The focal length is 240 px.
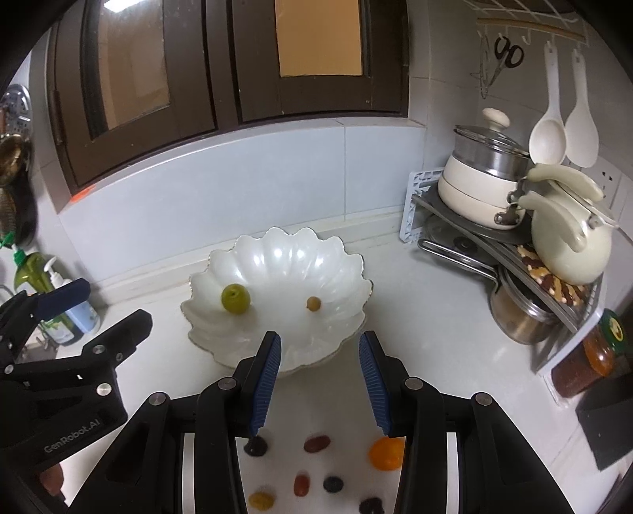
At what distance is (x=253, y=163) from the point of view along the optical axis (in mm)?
370

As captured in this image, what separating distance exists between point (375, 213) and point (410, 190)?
0.374 feet

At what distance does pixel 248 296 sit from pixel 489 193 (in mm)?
412

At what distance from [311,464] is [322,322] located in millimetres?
208

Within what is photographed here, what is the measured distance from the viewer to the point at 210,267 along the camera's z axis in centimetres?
39.6

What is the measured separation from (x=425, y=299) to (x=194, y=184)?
44.9cm

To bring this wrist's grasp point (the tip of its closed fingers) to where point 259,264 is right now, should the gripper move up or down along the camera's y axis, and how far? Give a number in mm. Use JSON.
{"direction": "up", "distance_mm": 50}

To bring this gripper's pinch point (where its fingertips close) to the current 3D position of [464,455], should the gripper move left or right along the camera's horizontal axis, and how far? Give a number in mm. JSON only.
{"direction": "right", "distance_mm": 45}

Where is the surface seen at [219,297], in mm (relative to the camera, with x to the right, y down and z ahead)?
(-172, 44, 391)

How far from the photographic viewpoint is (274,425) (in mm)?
260

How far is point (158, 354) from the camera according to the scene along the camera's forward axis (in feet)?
1.08

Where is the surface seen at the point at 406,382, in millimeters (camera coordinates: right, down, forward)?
(30, 39, 76)

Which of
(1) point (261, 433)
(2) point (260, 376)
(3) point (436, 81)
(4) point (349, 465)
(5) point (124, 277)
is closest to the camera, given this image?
(2) point (260, 376)

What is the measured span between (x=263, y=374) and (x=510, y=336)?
424mm

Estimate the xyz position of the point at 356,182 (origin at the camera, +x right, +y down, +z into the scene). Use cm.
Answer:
(7.2, -17.6, 45.6)

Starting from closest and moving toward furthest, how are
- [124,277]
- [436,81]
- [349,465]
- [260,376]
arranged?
[260,376]
[349,465]
[436,81]
[124,277]

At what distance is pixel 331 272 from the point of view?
16.35 inches

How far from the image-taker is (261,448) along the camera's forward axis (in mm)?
222

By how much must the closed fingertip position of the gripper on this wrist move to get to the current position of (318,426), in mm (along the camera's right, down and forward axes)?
(-3, 154, 130)

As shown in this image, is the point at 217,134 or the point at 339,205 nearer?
the point at 217,134

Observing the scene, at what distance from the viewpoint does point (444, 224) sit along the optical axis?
0.52m

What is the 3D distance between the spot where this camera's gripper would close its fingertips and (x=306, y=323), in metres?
0.24

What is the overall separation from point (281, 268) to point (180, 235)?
209 mm

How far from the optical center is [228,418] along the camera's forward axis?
0.06 m

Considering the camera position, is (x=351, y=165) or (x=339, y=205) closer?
(x=351, y=165)

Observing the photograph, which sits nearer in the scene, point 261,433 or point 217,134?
point 261,433

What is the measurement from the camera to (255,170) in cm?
38.0
